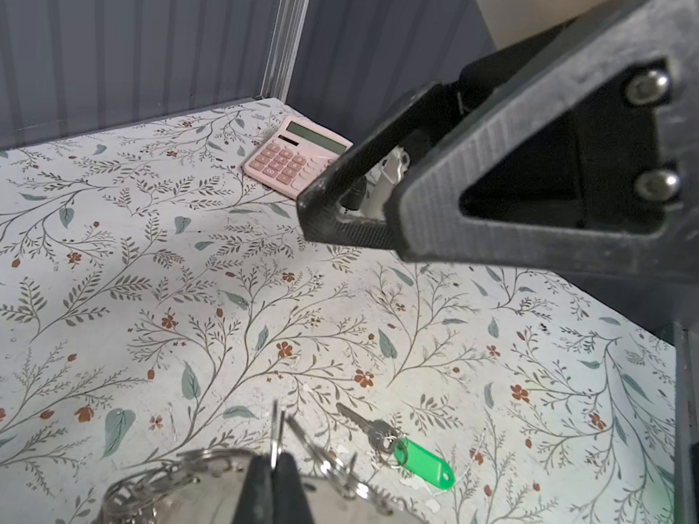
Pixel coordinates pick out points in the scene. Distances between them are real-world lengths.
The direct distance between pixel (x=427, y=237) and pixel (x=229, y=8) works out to 67.2 centimetres.
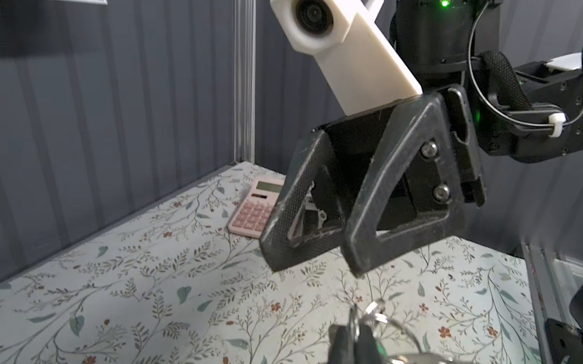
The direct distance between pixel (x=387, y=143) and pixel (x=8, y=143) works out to 54.9 centimetres.
